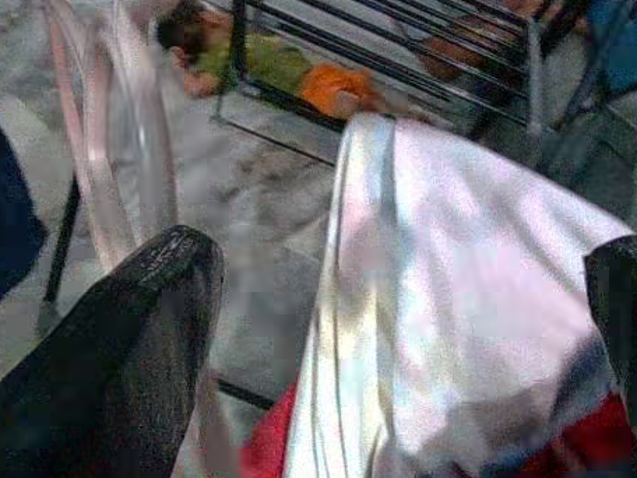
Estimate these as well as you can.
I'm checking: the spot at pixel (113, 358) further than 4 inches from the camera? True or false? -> false
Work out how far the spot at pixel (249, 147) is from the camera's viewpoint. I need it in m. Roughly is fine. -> The depth is 1.16 metres.
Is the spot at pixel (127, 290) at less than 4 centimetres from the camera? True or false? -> false
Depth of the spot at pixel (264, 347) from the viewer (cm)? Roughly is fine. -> 90 centimetres, roughly.
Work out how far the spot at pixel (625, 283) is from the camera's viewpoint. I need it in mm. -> 88 millimetres or so.
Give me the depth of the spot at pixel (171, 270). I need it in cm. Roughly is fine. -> Close to 8 centimetres.
